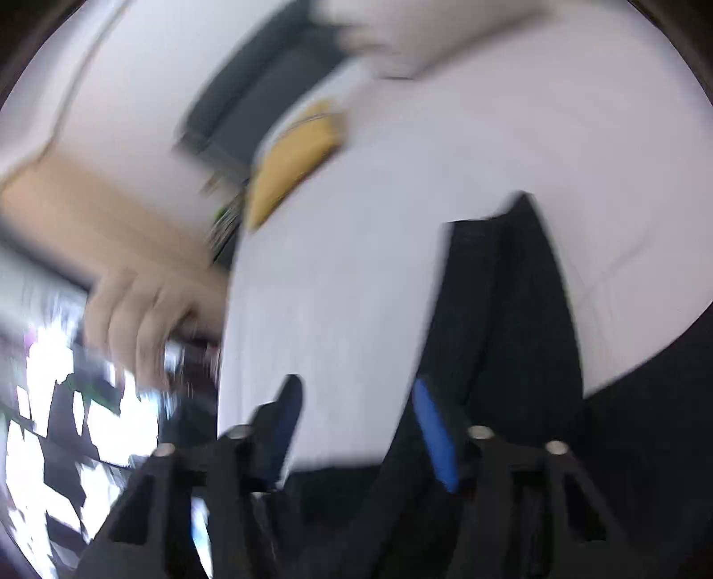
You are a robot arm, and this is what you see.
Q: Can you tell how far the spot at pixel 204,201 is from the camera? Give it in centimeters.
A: 168.5 centimeters.
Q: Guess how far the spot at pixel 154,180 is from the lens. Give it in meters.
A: 1.410 meters.
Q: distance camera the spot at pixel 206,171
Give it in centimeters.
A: 154.1 centimeters.
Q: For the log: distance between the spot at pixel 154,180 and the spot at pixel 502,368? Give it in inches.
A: 86.3 inches.
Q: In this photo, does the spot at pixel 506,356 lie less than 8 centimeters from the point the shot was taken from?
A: No.
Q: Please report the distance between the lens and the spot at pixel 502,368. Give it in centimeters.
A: 18.4 centimeters.
